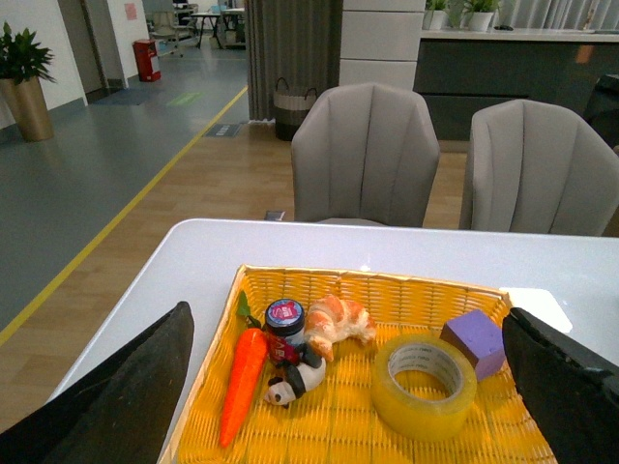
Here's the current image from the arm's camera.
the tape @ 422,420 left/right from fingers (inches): 4.2 to the right
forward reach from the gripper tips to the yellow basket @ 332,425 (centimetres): 18.3
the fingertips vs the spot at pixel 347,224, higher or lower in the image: lower
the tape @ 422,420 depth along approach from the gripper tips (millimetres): 165
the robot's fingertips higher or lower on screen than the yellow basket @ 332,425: higher
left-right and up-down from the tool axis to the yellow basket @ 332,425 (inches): 0.7 to the right, then 12.6 down
